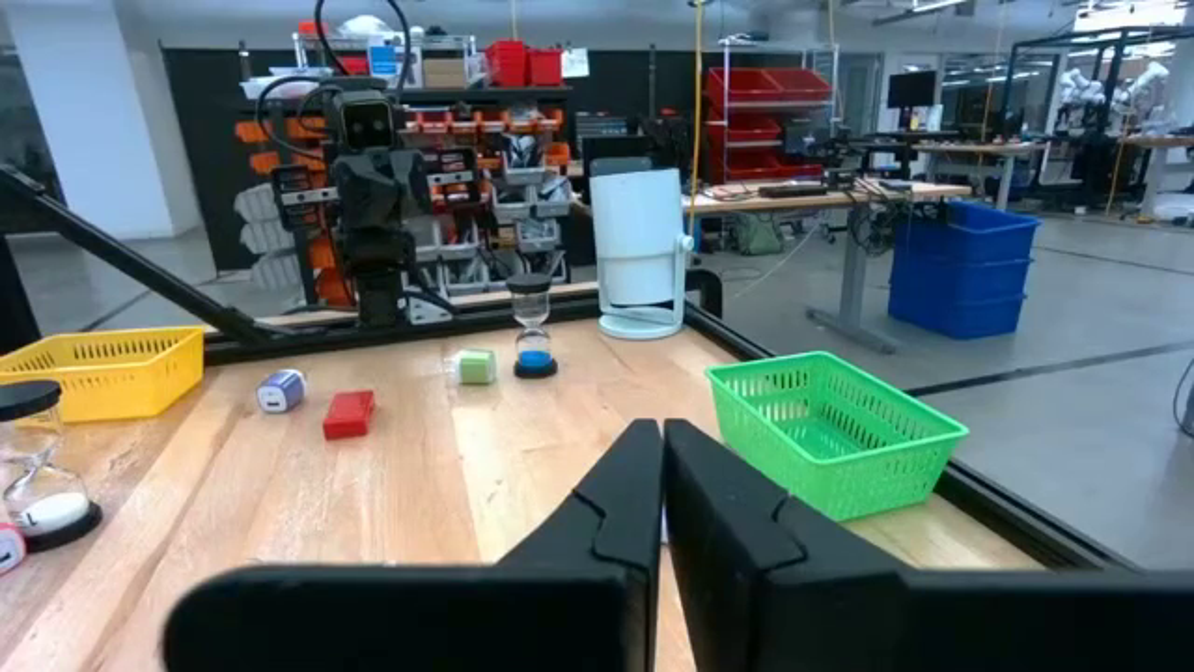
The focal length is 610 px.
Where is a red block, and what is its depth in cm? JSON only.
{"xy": [349, 411], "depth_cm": 52.1}
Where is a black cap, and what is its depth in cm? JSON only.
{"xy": [27, 398], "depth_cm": 35.3}
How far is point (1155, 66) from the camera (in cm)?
424.6
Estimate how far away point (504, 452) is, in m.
0.48
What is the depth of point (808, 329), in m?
2.97
